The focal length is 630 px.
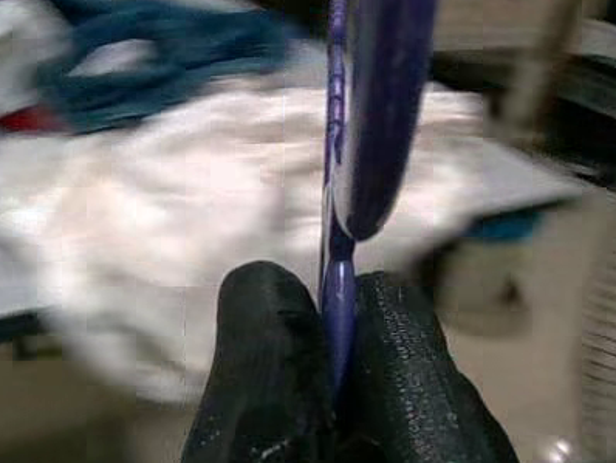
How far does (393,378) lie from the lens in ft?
0.221

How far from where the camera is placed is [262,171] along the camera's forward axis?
405mm

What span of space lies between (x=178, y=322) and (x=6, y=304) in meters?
0.085

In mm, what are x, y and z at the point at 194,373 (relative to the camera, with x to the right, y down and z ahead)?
(-57, 71, 306)

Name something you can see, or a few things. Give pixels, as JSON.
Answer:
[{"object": "thin purple hanger", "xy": [386, 62]}]

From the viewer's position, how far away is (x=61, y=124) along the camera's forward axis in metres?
0.407

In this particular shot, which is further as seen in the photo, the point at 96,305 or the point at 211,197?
the point at 211,197

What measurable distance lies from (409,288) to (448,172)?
40.5cm

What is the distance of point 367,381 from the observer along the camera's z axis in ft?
0.226

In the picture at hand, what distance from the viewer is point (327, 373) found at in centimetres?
7.0

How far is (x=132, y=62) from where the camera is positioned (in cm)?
44.2

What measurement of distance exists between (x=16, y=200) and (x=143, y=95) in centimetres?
10.6

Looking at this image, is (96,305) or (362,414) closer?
(362,414)

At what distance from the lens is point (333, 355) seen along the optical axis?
0.074 metres

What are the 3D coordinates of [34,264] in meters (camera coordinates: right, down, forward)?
(-0.147, 0.018, 0.330)

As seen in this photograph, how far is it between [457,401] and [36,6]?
0.441 m

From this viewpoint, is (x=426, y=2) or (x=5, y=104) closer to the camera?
(x=426, y=2)

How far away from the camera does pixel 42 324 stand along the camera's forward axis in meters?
0.296
